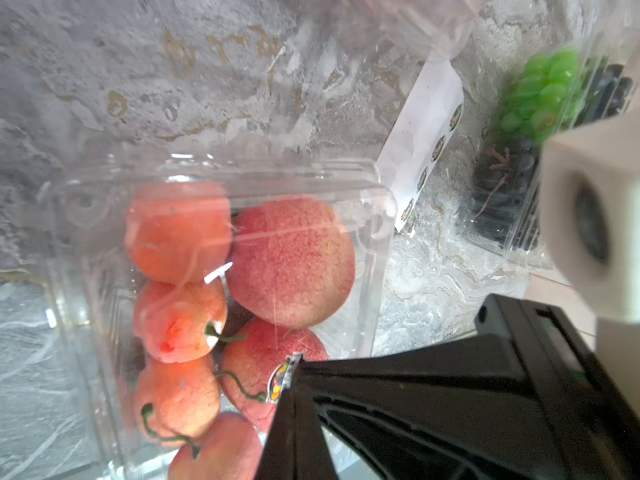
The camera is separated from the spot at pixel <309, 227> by 12 cm.
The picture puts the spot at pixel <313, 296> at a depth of 12 cm.
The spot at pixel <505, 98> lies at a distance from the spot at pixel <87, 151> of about 36 cm.
